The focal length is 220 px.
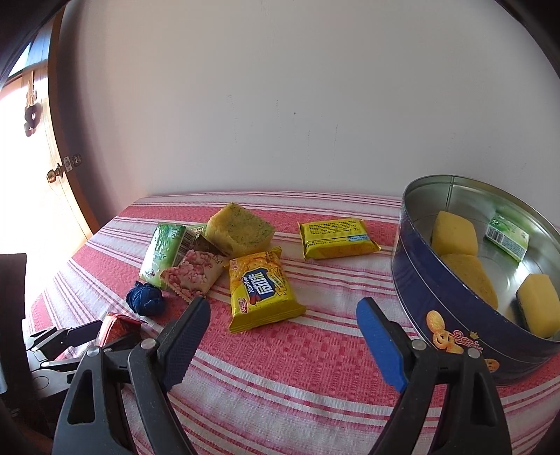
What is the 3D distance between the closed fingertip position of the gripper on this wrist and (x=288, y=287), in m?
0.046

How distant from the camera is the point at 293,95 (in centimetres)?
28.4

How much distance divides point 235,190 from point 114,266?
0.924 feet

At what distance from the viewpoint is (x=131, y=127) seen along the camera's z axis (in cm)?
41.1

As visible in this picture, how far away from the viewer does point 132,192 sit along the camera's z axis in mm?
561

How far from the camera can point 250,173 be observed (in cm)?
40.0

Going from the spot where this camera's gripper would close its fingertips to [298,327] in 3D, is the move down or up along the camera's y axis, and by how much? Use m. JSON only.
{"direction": "down", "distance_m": 0.033}

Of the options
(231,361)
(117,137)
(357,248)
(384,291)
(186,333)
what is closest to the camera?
(186,333)

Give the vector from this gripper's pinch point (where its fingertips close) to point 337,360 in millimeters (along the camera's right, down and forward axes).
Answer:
(39, 50, 5)

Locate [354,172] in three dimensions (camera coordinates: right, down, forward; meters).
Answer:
(0.121, -0.113, 0.334)

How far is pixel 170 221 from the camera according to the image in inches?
13.97

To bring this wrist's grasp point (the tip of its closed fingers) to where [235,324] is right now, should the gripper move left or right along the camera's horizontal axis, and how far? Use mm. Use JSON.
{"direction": "left", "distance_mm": 38}

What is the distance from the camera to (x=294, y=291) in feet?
0.637

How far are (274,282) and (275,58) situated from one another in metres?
0.329

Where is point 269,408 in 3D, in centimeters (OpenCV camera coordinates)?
(-0.8, 11.1, 11.0)

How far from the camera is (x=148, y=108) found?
0.363 metres

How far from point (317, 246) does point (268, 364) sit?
0.120 metres

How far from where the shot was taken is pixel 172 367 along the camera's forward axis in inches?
2.42

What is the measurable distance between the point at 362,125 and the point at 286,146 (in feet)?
0.435

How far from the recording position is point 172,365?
0.203 ft

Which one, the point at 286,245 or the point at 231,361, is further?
the point at 286,245

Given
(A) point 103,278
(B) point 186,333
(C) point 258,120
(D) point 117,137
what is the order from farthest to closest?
(D) point 117,137 > (C) point 258,120 > (A) point 103,278 > (B) point 186,333

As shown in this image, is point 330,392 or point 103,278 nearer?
point 330,392

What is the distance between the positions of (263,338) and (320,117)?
311mm

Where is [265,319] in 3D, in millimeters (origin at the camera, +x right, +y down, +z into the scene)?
(-13, 63, 164)

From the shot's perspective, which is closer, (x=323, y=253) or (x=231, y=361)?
(x=231, y=361)

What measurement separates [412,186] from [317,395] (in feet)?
0.733
